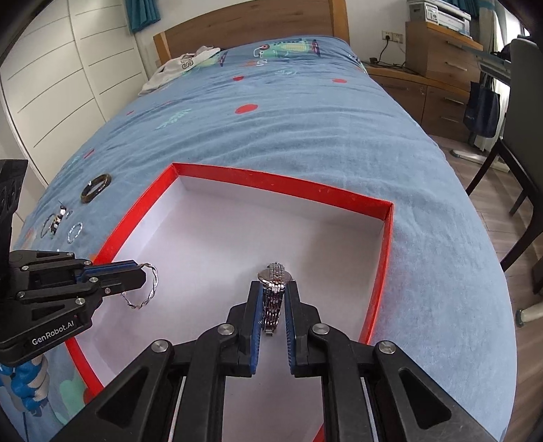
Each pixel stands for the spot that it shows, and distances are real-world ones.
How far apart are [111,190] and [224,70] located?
0.890m

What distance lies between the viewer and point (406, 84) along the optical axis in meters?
0.968

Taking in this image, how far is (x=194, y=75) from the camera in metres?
0.982

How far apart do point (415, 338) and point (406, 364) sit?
66mm

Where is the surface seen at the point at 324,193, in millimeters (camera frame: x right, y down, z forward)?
(36, -19, 142)

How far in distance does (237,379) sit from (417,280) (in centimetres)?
13.4

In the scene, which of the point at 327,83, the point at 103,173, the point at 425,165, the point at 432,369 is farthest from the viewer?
the point at 327,83

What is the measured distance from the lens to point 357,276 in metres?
0.128

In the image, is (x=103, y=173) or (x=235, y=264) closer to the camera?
(x=235, y=264)

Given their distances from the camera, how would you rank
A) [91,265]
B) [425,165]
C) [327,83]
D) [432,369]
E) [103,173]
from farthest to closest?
[327,83] → [103,173] → [425,165] → [91,265] → [432,369]

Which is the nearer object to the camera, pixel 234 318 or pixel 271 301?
pixel 234 318

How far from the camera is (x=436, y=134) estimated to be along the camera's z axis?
1.137 meters

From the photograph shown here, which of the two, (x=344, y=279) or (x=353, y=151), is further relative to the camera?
(x=353, y=151)

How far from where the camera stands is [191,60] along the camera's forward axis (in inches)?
41.30

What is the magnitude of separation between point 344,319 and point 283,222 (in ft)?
0.284

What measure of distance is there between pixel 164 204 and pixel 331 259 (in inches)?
6.63

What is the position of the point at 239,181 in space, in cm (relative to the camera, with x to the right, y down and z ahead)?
(-2.6, -3.3, 17.5)

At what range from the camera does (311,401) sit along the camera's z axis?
0.284 ft

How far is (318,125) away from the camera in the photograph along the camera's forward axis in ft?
0.892

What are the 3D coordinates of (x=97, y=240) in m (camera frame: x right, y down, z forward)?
(-0.219, 0.021, 0.204)

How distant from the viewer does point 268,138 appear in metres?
0.267

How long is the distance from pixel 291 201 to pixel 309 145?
109mm

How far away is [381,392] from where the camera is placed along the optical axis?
0.046 m
